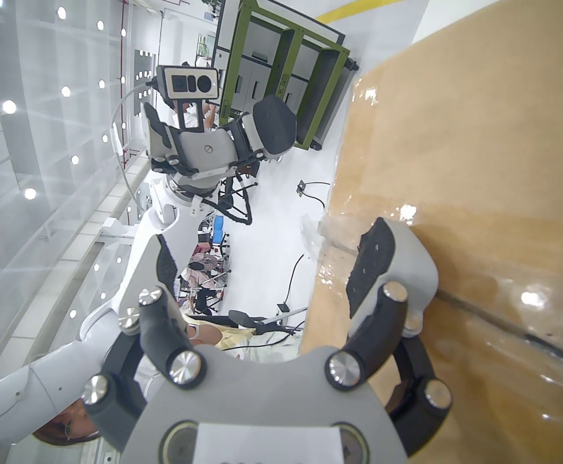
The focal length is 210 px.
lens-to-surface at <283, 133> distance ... 209 mm
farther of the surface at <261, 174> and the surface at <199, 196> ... The surface at <261, 174>
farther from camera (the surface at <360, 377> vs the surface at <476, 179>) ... The surface at <476, 179>
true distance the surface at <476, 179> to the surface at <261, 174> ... 2871 mm
